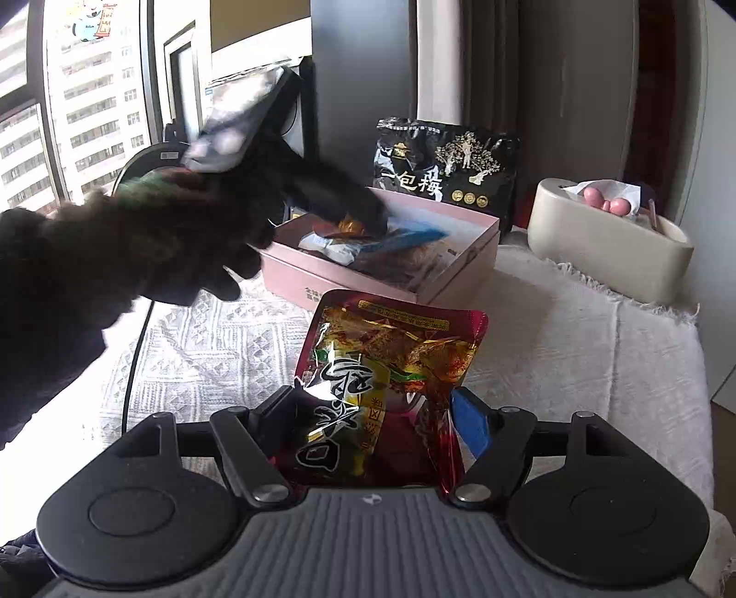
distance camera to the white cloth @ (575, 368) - 10.8 inches
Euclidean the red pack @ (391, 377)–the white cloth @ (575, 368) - 9.1 inches
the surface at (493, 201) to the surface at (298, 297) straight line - 11.8 inches
